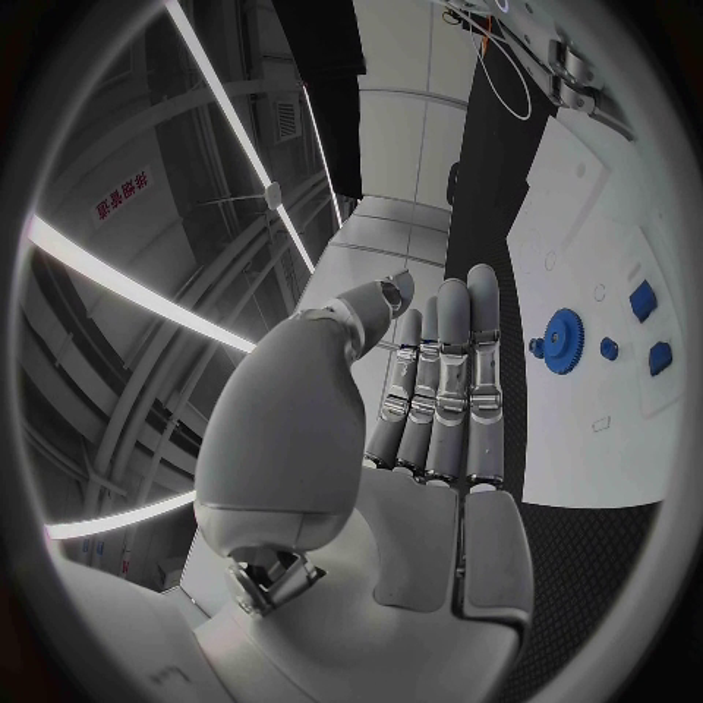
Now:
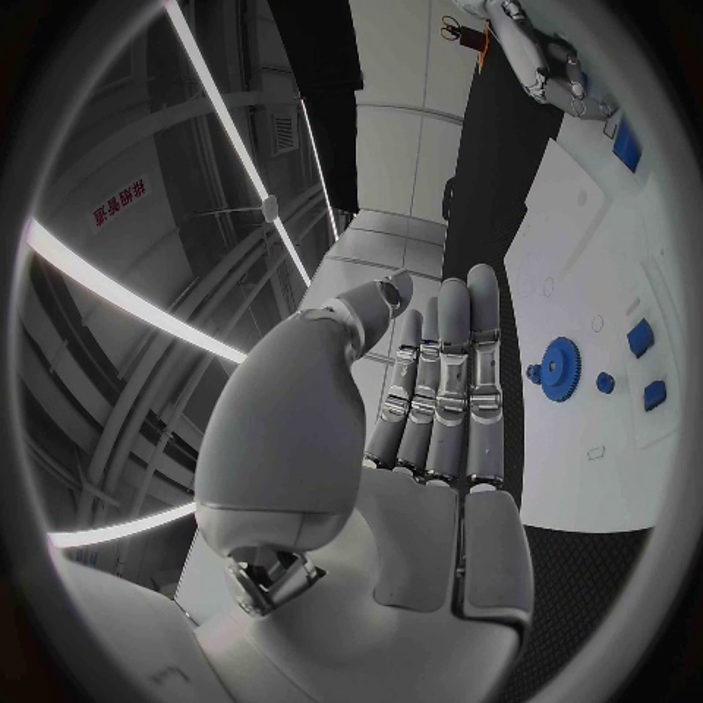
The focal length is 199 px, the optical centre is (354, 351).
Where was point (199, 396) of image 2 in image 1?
[205, 384]
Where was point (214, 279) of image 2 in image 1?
[218, 267]
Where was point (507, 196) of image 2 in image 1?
[510, 177]
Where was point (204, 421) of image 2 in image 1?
[208, 410]
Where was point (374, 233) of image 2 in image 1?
[378, 220]
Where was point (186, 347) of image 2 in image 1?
[191, 336]
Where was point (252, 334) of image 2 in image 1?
[256, 322]
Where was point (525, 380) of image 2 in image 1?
[527, 355]
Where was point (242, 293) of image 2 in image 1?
[246, 281]
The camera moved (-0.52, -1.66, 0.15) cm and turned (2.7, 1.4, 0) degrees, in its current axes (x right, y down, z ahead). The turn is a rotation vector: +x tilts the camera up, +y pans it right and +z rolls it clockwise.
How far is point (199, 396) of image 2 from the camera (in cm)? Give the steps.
In image 1: (205, 384)
Lens distortion: too large to triangulate
Depth ≈ 181.9 cm
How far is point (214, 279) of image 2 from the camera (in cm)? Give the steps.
In image 1: (218, 267)
Lens distortion: too large to triangulate
Depth ≈ 170.7 cm
